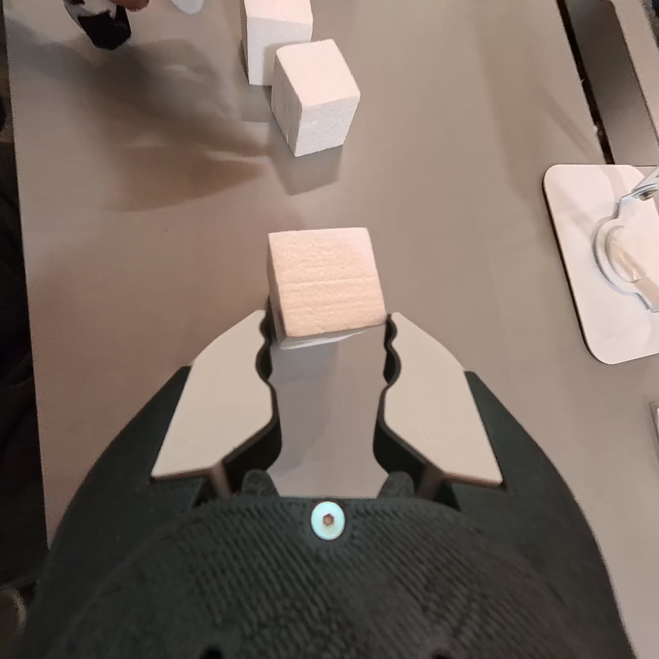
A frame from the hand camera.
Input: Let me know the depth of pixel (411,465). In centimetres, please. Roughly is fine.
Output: 7cm.
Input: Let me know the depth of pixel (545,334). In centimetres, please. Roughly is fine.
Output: 28cm.
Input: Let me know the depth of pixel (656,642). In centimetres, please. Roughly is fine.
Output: 26cm.
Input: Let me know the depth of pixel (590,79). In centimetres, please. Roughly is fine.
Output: 36cm.
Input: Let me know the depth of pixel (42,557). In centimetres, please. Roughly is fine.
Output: 24cm.
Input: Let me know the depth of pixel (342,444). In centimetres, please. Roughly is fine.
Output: 22cm.
